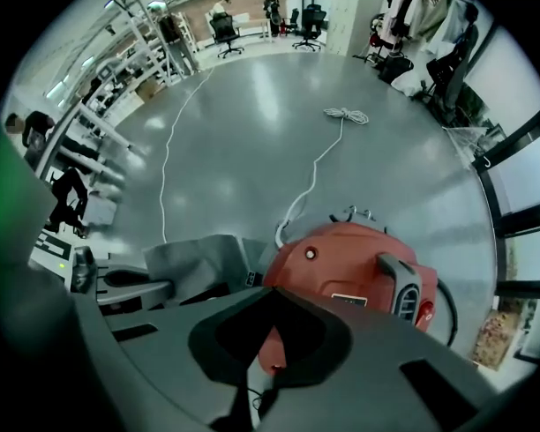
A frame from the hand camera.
1. which one closer to camera, the surface at [161, 157] or the surface at [301, 164]?
The surface at [301, 164].
2. Given the surface at [296, 105] and the surface at [331, 202], return the one farther from the camera.
The surface at [296, 105].
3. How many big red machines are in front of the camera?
There is one big red machine.
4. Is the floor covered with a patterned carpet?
No, it's smooth and grey.
5. What's the distance to the coil at [347, 115] from the camera position in centimeters?
65 centimeters.
6. Say whether the surface at [279, 175] sits closer to the lens than the surface at [337, 107] does. Write 1 for yes and 0 for no.
1
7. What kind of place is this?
It looks like a large indoor workspace or lab with an open floor.
